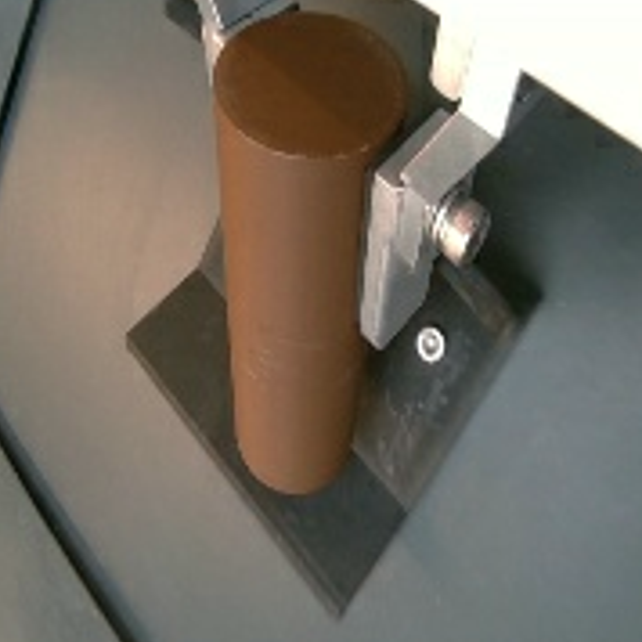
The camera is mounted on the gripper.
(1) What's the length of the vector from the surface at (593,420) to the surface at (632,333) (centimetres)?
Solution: I'd say 2.5 cm.
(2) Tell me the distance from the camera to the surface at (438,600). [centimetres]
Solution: The depth is 21.8 cm.
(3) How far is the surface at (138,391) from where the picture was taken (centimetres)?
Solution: That's 27.7 cm.
